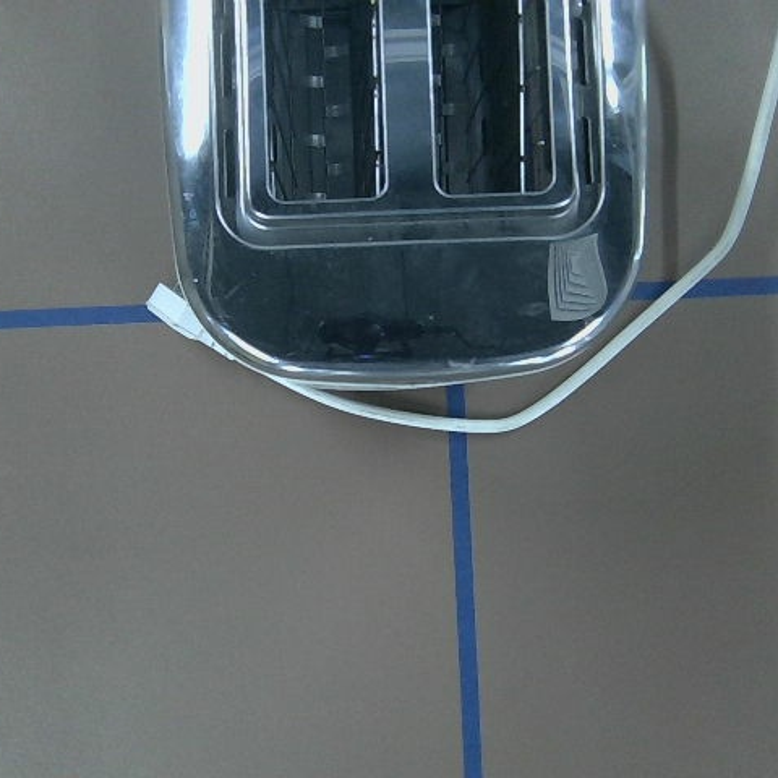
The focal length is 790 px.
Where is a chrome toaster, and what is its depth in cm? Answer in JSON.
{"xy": [404, 177], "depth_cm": 23.9}
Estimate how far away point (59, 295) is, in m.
0.42
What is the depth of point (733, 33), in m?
0.44
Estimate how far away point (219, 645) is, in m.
0.42
